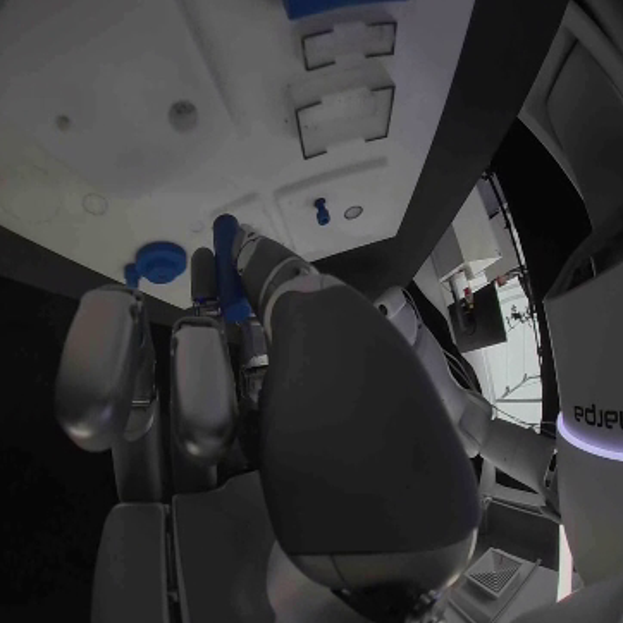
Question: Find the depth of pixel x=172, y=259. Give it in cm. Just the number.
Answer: 22.6

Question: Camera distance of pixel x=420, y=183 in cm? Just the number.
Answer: 24.5

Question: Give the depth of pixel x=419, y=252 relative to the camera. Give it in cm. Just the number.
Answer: 44.0

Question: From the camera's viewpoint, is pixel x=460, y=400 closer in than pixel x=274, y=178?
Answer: No.

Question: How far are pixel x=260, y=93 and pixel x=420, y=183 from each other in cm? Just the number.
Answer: 20.2

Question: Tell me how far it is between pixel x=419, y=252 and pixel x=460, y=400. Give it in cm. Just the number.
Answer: 29.0

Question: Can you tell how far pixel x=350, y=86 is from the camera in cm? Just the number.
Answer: 11.8

